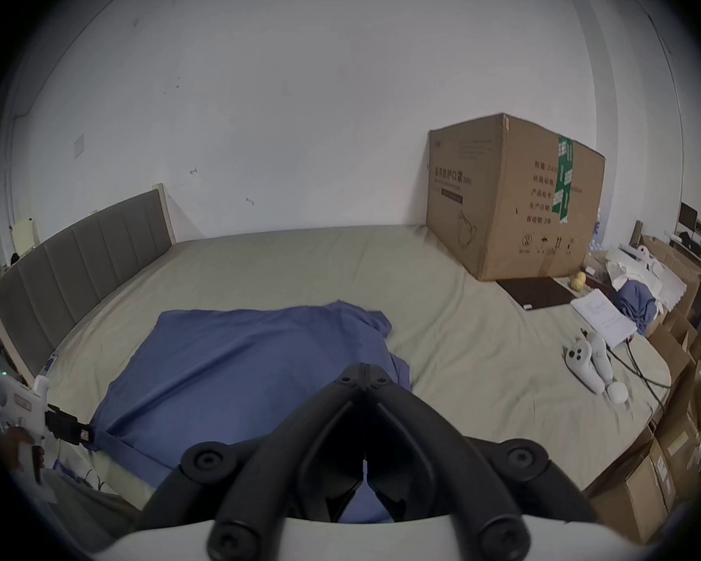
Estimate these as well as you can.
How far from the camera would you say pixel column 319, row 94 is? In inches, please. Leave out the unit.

32.3

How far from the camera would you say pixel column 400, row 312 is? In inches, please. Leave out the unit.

20.3

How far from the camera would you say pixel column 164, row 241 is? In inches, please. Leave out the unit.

41.0

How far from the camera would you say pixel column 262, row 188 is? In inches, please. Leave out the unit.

41.2

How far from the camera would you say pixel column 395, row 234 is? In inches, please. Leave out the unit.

39.1

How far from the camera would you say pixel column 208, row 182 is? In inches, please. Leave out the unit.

39.8

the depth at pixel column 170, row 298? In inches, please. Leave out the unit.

23.4

